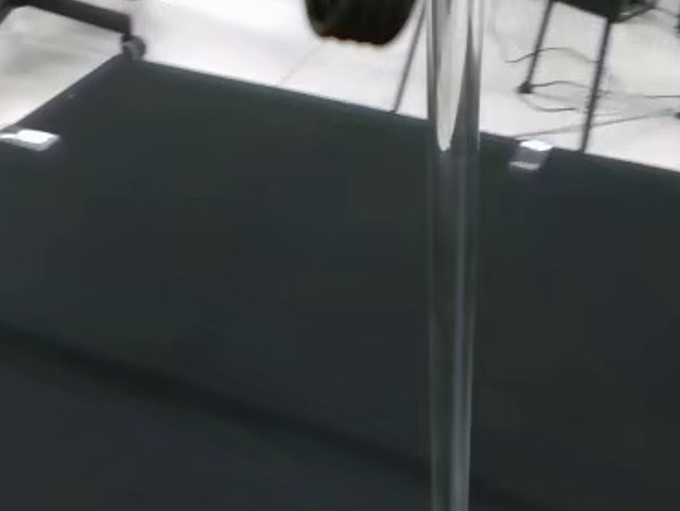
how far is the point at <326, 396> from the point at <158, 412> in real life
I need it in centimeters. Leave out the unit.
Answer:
8.4
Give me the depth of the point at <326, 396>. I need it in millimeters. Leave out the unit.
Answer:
567
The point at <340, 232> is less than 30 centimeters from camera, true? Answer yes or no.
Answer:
no
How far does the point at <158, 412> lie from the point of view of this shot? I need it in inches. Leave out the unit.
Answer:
21.7
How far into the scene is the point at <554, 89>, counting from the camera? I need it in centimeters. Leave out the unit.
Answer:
258.1
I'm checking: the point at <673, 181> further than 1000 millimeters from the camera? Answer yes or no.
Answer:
no
